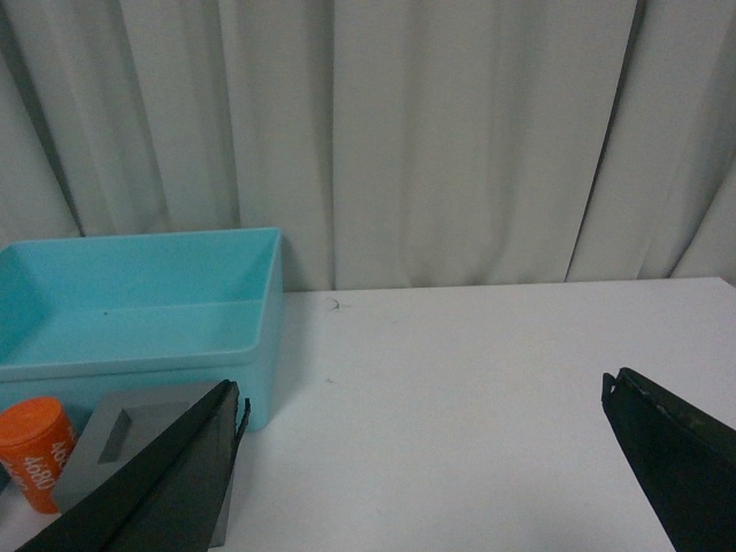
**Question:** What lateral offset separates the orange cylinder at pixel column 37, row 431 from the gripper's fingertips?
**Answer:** left by 24.2 centimetres

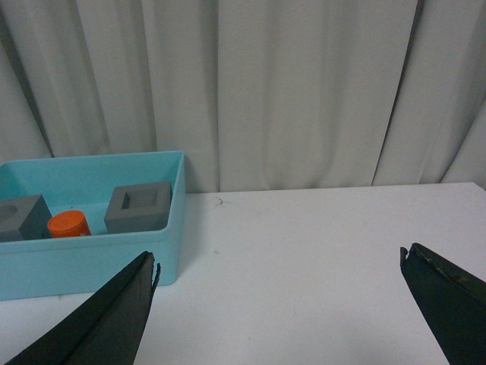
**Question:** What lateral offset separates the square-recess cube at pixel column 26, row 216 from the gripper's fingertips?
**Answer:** left by 31.2 centimetres

